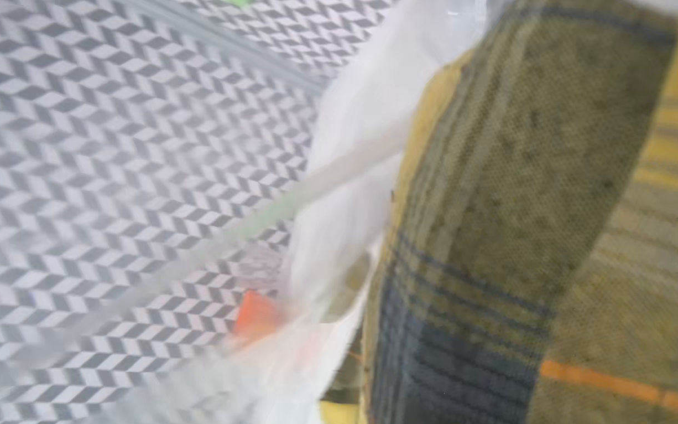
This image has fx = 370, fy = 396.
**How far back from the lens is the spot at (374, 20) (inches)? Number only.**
23.4

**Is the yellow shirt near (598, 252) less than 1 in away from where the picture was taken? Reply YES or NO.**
NO

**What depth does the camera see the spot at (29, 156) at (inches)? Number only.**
24.5

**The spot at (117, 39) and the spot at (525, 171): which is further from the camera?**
spot at (117, 39)

